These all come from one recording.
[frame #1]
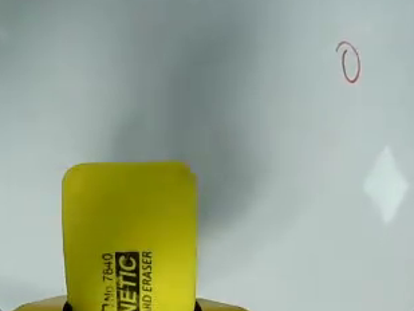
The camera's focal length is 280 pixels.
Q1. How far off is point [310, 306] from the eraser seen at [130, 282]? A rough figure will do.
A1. Around 0.17 meters

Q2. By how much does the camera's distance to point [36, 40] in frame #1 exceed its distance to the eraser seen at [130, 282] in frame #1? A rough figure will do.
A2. Around 0.09 meters

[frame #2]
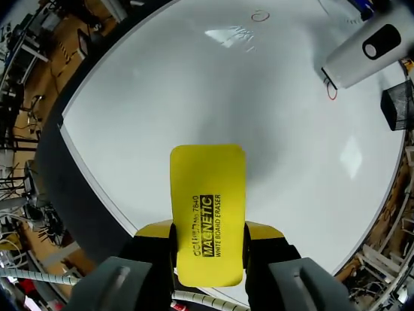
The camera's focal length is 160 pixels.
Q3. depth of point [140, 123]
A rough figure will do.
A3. Around 0.19 meters

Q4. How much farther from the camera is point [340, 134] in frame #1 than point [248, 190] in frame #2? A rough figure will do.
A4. 0.03 meters

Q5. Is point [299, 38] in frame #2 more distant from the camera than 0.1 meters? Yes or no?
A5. Yes

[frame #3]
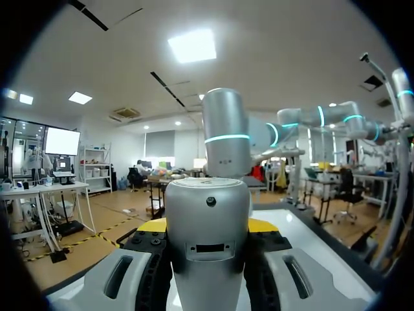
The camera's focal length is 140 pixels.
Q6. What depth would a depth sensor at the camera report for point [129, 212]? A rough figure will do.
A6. Around 2.37 meters

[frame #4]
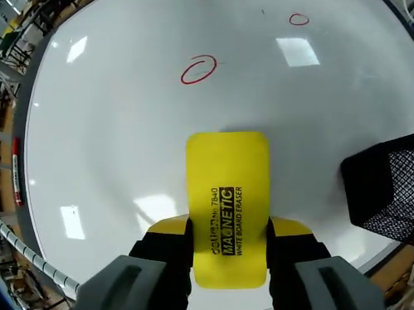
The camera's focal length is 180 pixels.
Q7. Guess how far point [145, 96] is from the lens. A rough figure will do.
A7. Around 0.16 meters

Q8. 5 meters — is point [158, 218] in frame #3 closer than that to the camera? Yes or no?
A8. Yes

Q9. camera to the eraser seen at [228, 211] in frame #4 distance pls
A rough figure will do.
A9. Around 0.10 meters

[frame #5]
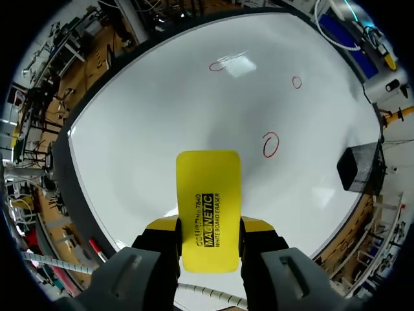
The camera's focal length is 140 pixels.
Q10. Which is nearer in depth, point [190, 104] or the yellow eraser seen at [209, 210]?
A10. The yellow eraser seen at [209, 210]

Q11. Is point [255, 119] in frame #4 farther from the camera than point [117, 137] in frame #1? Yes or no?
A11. No

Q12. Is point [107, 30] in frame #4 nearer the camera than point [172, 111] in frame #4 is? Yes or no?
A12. No

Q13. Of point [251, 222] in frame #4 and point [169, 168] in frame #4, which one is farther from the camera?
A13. Point [169, 168] in frame #4

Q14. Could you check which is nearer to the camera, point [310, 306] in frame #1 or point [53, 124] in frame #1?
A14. Point [53, 124] in frame #1

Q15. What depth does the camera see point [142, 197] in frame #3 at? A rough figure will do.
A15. Around 3.57 meters

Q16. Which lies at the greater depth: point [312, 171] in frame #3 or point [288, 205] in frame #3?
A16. Point [312, 171] in frame #3

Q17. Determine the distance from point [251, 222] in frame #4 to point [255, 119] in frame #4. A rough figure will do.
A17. Around 0.09 meters

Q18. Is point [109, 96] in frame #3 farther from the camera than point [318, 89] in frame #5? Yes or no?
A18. Yes

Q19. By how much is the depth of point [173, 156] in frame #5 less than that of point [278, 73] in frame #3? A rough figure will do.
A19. 1.76 meters

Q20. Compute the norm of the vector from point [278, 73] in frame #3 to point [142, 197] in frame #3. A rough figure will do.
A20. Around 4.56 meters

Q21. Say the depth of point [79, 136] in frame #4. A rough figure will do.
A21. Around 0.17 meters

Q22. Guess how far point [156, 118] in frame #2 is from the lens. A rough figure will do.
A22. Around 0.18 meters

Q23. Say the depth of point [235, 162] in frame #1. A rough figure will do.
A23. Around 0.19 meters

